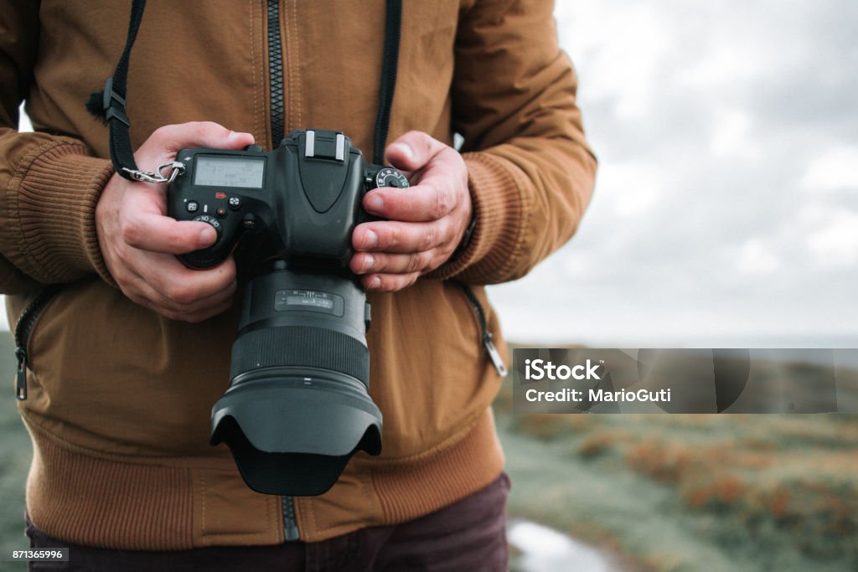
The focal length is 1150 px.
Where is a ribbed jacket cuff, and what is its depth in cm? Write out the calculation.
Pixel: (59, 212)
Endpoints: (58, 141), (61, 280)
Span in the image = √((61 - 58)² + (280 - 141)²) = 139 px
True span ≈ 8.5 cm
Depth = focal length × true span / span in the image = 1150 × 8.5 / 139 = 70.3 cm
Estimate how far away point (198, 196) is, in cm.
66.8
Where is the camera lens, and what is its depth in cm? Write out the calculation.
Pixel: (298, 383)
Endpoints: (288, 493), (309, 274)
Span in the image = √((309 - 288)² + (493 - 274)²) = 220 px
True span ≈ 12.1 cm
Depth = focal length × true span / span in the image = 1150 × 12.1 / 220 = 63.2 cm
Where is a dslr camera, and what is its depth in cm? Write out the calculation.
Pixel: (291, 305)
Endpoints: (283, 140), (304, 495)
Span in the image = √((304 - 283)² + (495 - 140)²) = 356 px
True span ≈ 20.4 cm
Depth = focal length × true span / span in the image = 1150 × 20.4 / 356 = 65.9 cm
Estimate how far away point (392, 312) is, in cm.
76.4
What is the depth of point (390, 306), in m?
0.758
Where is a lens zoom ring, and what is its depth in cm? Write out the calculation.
Pixel: (300, 352)
Endpoints: (234, 348), (369, 355)
Span in the image = √((369 - 234)² + (355 - 348)²) = 135 px
True span ≈ 7.6 cm
Depth = focal length × true span / span in the image = 1150 × 7.6 / 135 = 64.7 cm
